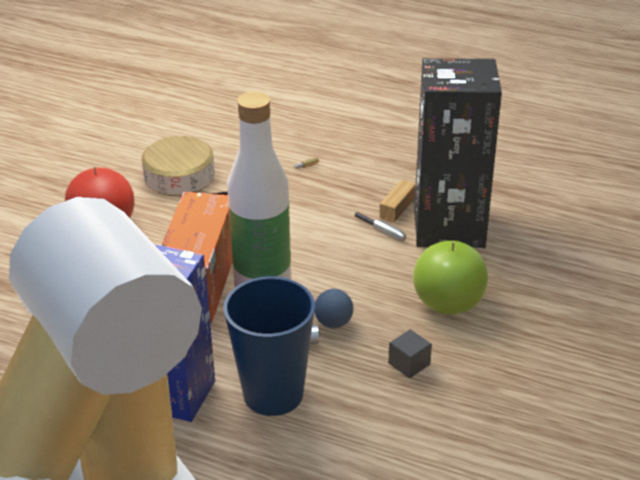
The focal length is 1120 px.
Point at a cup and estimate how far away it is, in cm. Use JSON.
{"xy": [270, 355], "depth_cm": 98.0}
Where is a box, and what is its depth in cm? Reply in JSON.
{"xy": [456, 150], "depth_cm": 115.9}
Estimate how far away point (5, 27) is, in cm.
166.7
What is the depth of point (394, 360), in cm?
108.2
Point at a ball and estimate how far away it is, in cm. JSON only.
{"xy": [333, 308], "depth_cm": 110.9}
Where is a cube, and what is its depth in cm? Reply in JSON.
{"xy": [409, 353], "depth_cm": 106.2}
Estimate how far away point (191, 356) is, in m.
1.00
